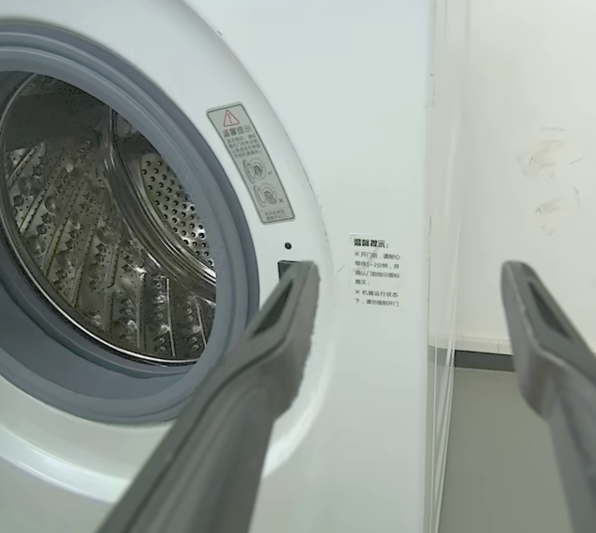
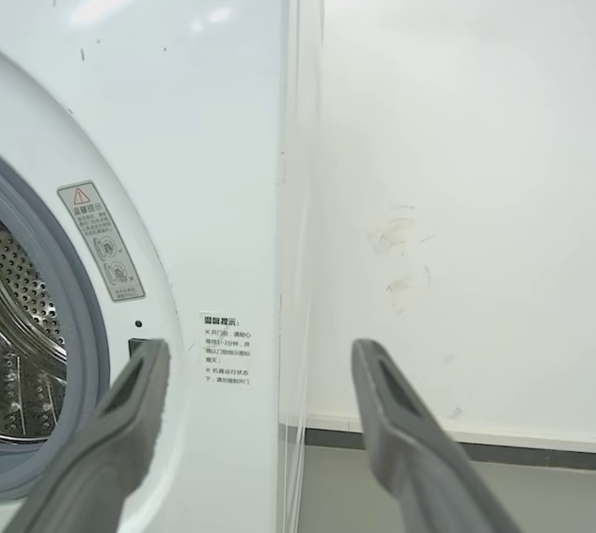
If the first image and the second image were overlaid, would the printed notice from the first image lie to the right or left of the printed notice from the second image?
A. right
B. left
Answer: A
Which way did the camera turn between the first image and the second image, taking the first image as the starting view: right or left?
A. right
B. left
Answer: A
